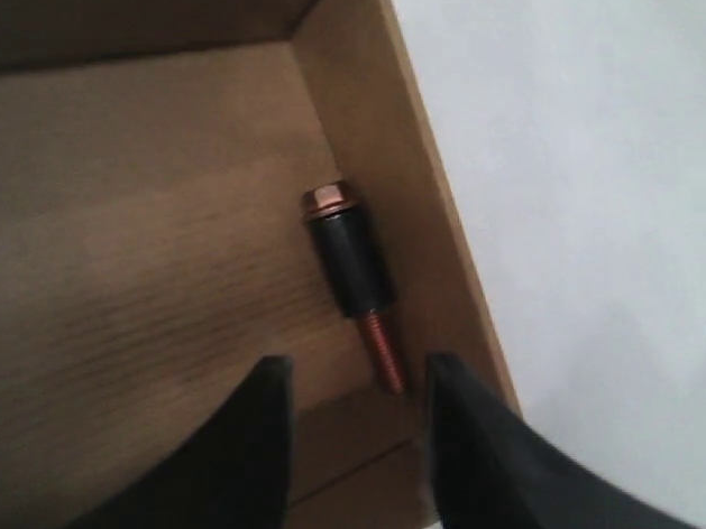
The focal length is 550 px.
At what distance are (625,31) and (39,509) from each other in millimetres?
302

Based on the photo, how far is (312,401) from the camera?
6.98 inches

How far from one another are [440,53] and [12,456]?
0.188m

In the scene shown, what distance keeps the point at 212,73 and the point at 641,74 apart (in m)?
0.216

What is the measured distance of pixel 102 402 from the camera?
0.149 m

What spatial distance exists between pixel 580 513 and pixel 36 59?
0.155 m

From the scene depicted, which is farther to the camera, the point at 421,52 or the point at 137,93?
the point at 421,52

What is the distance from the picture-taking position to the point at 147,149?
0.157m

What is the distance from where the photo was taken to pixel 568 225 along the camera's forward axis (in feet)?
0.789

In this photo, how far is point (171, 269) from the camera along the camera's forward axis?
6.27 inches

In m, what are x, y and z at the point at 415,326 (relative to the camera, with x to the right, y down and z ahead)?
(0.019, 0.019, 0.168)

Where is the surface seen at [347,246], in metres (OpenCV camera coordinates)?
(-0.002, -0.006, 0.168)

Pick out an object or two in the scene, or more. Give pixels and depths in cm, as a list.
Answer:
- cardboard box (431, 219): 14.0 cm

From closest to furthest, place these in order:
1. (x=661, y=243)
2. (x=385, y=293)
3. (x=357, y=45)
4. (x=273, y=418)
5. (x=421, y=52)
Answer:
1. (x=273, y=418)
2. (x=357, y=45)
3. (x=385, y=293)
4. (x=421, y=52)
5. (x=661, y=243)

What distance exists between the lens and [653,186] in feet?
0.890

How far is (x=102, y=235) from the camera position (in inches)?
5.94

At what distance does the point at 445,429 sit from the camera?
100 millimetres
